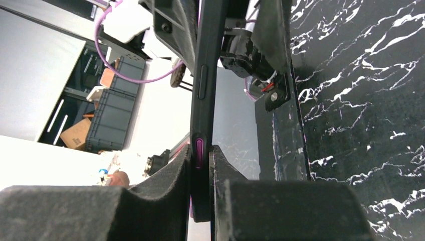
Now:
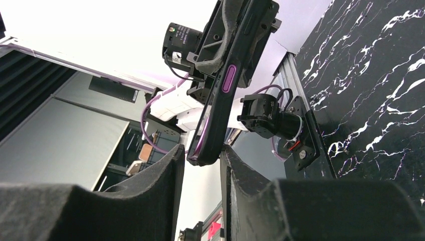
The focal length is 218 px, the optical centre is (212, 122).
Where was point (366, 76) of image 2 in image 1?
[351, 24]
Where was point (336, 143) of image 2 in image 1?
[307, 90]
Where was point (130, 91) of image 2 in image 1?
[86, 5]
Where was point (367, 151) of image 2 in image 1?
[334, 100]
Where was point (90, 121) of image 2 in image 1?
[37, 36]
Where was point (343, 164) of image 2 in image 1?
[310, 110]
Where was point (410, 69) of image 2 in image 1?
[394, 24]
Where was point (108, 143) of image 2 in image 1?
[62, 65]
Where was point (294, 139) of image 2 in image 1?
[268, 81]
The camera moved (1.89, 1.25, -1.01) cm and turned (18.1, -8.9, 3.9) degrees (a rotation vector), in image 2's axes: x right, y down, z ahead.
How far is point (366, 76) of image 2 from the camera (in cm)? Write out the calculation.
Same point in image 1: (351, 24)
Lens distortion: small
Corrected for the turn = (351, 24) rotated by (-18.1, 8.9, -3.9) degrees = (382, 82)
Disparity in x = 382 - 366 = 16 px
Pixels from centre = 382 - 212 = 170 px
Depth = (focal length * move right - pixels from centre * move ahead) / disparity = (218 * 1.89 - 170 * (-1.01)) / 16 = (412.02 - (-171.7)) / 16 = 583.72 / 16 = 36.5 cm
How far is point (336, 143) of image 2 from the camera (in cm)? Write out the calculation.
Same point in image 1: (307, 90)
Lens distortion: small
Corrected for the turn = (307, 90) rotated by (-18.1, 8.9, -3.9) degrees = (350, 152)
Disparity in x = 350 - 336 = 14 px
Pixels from centre = 350 - 212 = 138 px
Depth = (focal length * move right - pixels from centre * move ahead) / disparity = (218 * 1.89 - 138 * (-1.01)) / 14 = (412.02 - (-139.38)) / 14 = 551.4 / 14 = 39.4 cm
